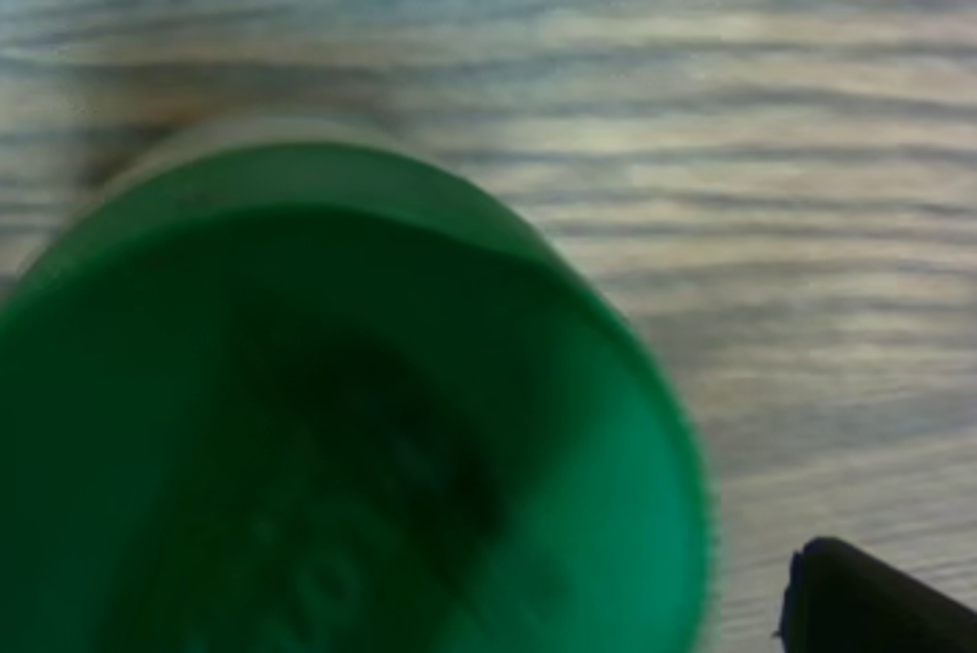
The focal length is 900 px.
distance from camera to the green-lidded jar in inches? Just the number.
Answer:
2.6
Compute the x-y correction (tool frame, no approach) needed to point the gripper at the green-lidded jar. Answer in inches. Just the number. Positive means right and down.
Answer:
(-0.2, -1.0)
